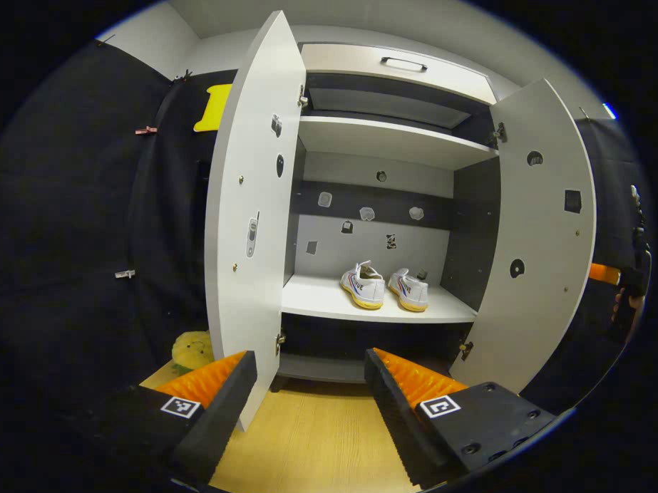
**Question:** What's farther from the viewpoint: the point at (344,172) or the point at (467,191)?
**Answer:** the point at (344,172)

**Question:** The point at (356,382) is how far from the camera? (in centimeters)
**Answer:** 43.8 cm

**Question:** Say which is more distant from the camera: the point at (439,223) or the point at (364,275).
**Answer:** the point at (439,223)

